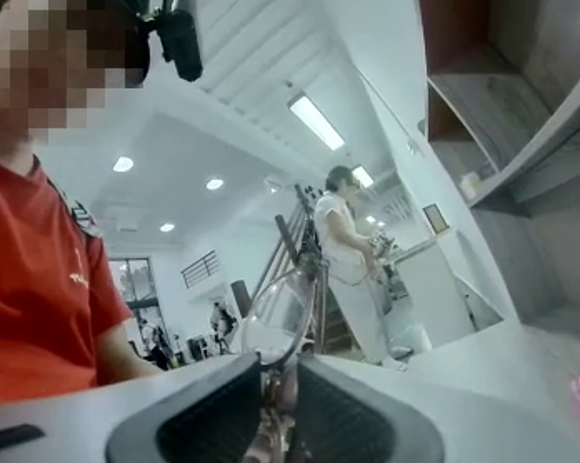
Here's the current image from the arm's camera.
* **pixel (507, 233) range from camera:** 0.53 m
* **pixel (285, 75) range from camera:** 2.24 m
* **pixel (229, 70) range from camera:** 1.94 m
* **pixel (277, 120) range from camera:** 2.81 m
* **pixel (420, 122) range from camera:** 0.65 m
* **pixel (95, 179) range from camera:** 2.12 m
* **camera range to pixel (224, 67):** 1.89 m
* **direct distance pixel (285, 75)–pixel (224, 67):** 0.64 m
